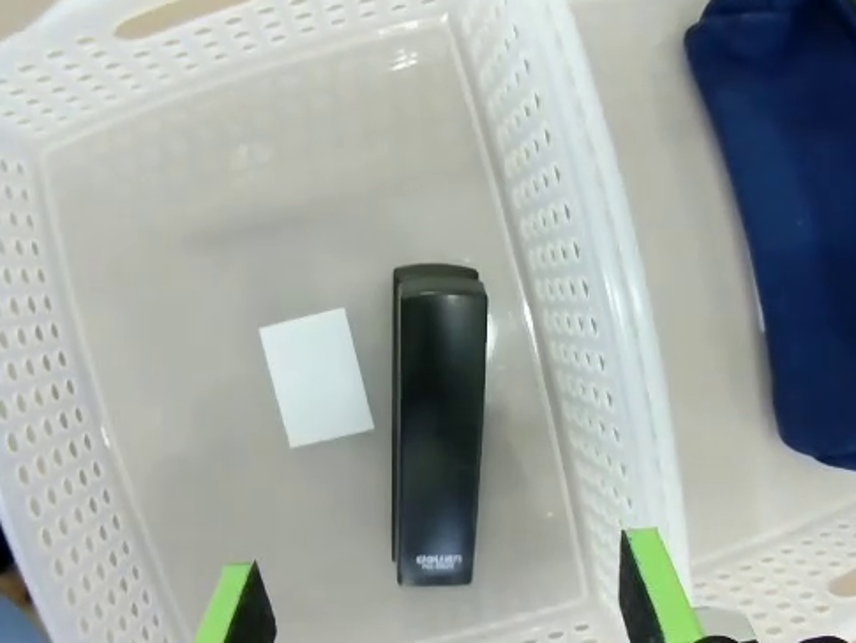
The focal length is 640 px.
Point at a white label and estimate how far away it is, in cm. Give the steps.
Position in the image: (311, 354)
Opposite edges: (301, 319), (331, 439)
Apparent span = sqrt((331 - 301)**2 + (439 - 319)**2) = 124 px
True span ~ 4.9 cm
Distance = focal length * true span / apparent span = 640 * 4.9 / 124 = 25.3 cm
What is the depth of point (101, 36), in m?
0.18
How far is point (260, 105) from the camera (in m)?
0.24
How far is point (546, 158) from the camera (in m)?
0.19
